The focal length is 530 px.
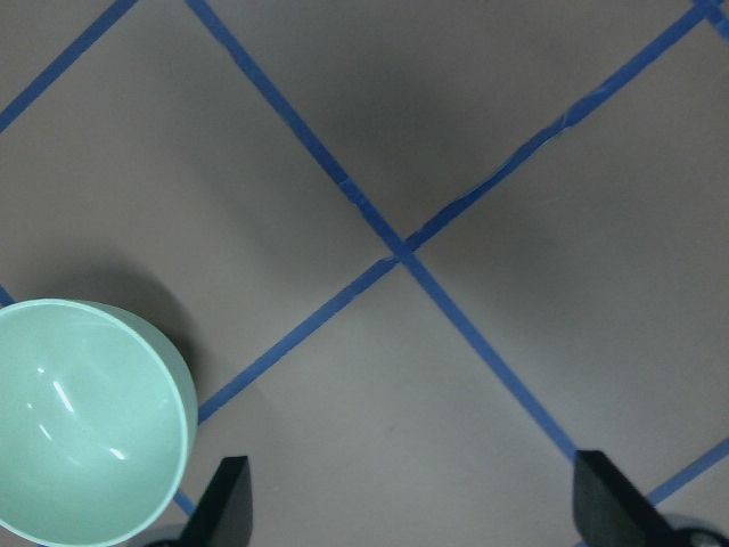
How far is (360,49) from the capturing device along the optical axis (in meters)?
0.310

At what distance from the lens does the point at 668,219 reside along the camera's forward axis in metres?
0.311

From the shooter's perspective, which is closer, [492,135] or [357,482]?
[492,135]

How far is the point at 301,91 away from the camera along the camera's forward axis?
31.3 cm

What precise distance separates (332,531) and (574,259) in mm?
232

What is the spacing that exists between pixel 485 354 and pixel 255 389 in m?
0.146

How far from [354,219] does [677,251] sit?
192mm

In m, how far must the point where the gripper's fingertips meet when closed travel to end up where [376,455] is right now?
0.186

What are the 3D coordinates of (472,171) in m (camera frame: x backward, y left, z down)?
(-0.314, -0.062, -0.062)

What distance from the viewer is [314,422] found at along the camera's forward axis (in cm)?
33.7

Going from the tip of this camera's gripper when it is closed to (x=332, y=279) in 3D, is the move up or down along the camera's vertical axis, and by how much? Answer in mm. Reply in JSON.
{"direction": "up", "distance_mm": 55}

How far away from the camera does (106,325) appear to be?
0.326 meters

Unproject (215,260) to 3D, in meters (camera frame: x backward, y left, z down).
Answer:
(-0.329, 0.094, -0.009)

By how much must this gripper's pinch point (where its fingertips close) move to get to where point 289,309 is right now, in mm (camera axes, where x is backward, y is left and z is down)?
(-169, 61, -36)

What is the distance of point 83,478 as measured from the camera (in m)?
0.327

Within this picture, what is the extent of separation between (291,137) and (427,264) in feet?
0.369

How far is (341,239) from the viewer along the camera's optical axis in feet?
1.057

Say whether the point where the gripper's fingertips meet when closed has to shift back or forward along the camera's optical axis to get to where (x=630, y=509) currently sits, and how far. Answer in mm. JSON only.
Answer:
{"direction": "back", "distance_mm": 45}

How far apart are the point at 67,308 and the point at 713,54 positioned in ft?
1.316

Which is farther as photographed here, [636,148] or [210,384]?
[210,384]

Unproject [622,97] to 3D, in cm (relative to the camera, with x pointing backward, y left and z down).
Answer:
(-30.5, -14.7, -10.3)

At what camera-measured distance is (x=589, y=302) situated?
0.318 m

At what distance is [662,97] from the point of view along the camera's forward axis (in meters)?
0.304

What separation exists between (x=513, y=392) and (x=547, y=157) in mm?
143
